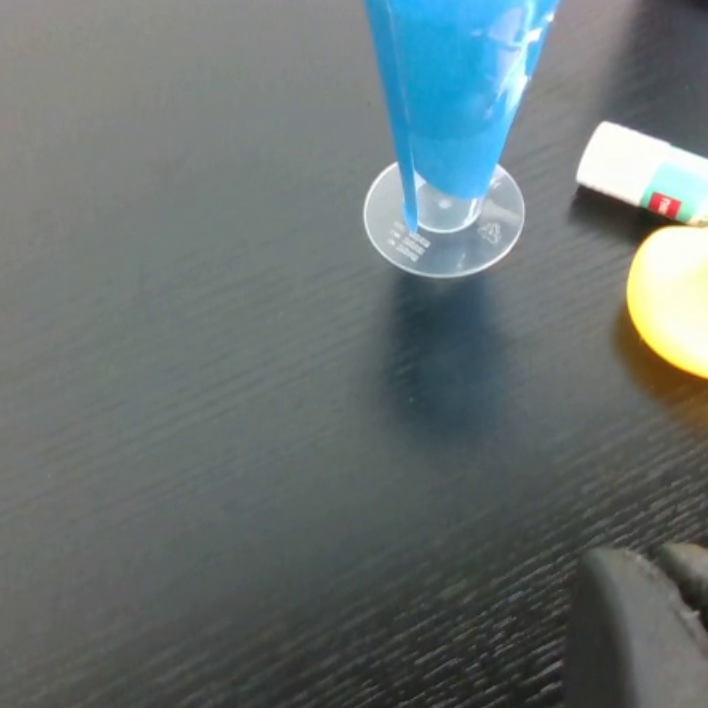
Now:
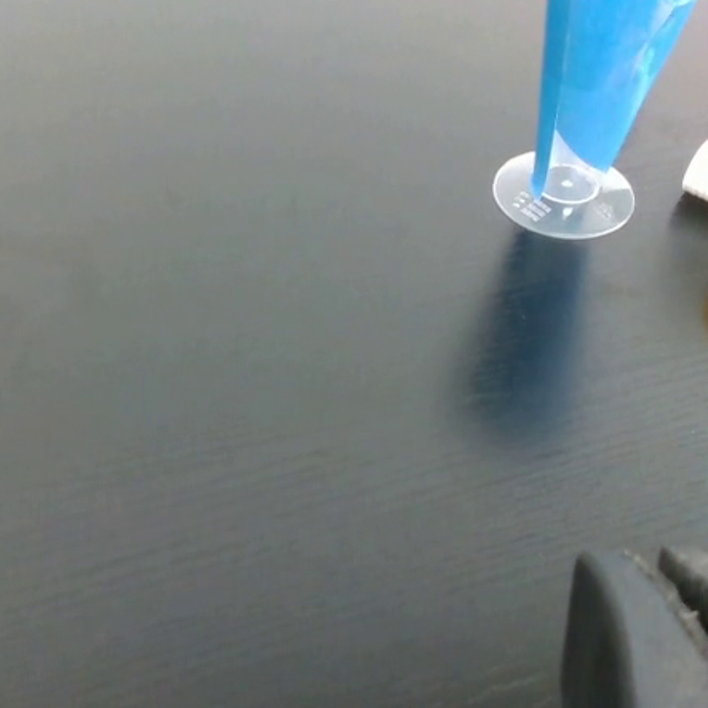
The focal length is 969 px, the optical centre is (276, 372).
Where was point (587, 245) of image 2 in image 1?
[475, 282]
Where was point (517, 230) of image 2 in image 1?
[397, 276]
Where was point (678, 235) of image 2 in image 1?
[578, 247]
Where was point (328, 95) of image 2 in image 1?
[166, 111]
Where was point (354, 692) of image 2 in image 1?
out of view
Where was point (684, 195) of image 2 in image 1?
[580, 190]
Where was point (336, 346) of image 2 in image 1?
[209, 484]
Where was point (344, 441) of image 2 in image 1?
[229, 620]
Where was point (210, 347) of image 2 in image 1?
[68, 515]
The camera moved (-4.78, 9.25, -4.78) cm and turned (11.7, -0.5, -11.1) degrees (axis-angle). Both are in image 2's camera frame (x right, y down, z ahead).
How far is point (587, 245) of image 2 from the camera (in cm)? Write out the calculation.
Match in image 1: (475, 282)
Lens distortion: small
Corrected for the turn = (475, 282) rotated by (-11.7, 0.5, 11.1) degrees = (479, 521)
Parallax in y = 521 − 245 = 276 px
Pixels from centre = 521 − 372 = 149 px
Depth = (focal length × move down − pixels from centre × move ahead) ÷ parallax = (969 × 9.25 − 149 × (-4.78)) ÷ 276 = (8963.25 − (-712.22)) ÷ 276 = 9675.47 ÷ 276 = 35.1 cm
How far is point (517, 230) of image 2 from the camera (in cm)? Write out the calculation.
Match in image 1: (397, 276)
Lens distortion: small
Corrected for the turn = (397, 276) rotated by (-11.7, 0.5, 11.1) degrees = (403, 499)
Parallax in y = 499 − 230 = 269 px
Pixels from centre = 499 − 372 = 127 px
Depth = (focal length × move down − pixels from centre × move ahead) ÷ parallax = (969 × 9.25 − 127 × (-4.78)) ÷ 269 = (8963.25 − (-607.06)) ÷ 269 = 9570.31 ÷ 269 = 35.6 cm
